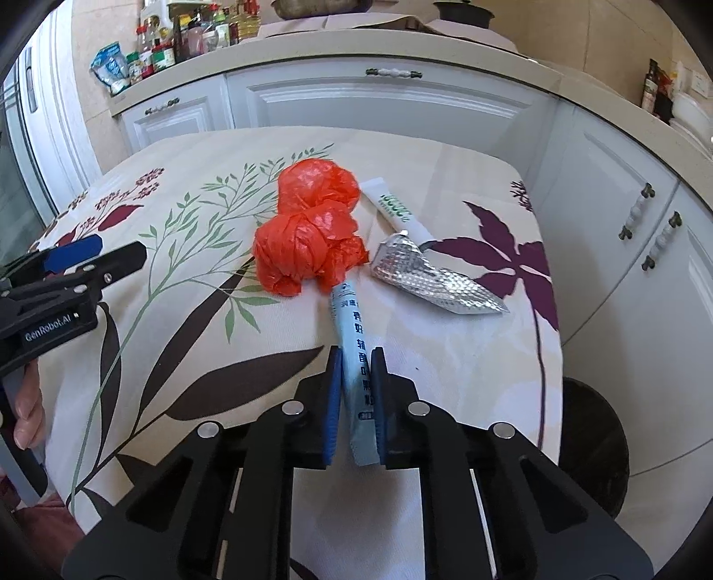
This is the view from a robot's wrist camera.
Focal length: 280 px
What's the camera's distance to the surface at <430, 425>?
7 cm

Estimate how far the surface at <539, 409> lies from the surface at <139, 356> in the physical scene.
23 cm

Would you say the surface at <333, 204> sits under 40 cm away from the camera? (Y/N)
Y

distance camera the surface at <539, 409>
11 cm

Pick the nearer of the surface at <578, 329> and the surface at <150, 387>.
the surface at <150, 387>

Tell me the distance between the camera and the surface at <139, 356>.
13 cm

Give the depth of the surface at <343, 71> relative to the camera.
46 cm

